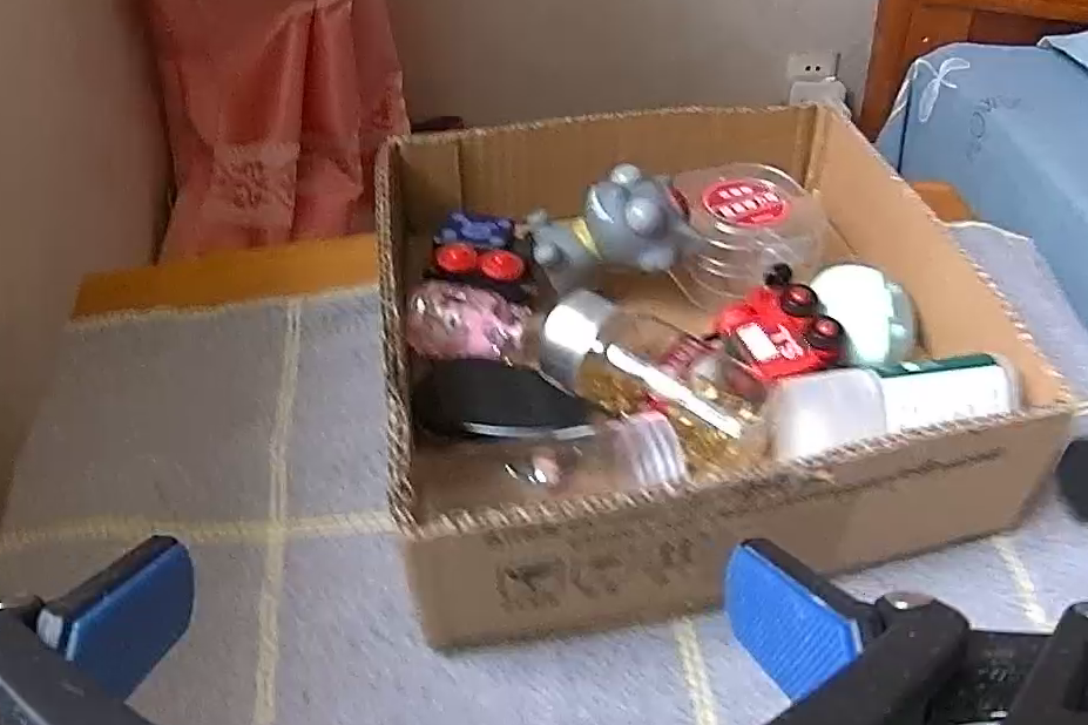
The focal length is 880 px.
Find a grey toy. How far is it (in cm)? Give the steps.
Pixel: (630, 223)
Edges: (545, 273), (677, 199)
Span in the image = √((677 − 545)² + (273 − 199)²) = 151 px
Real span ≈ 7.0 cm
Distance = focal length × real span / span in the image = 880 × 7.0 / 151 = 40.8 cm
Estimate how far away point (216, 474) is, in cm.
37.2
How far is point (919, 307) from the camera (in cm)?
37.8
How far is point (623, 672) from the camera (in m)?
0.295
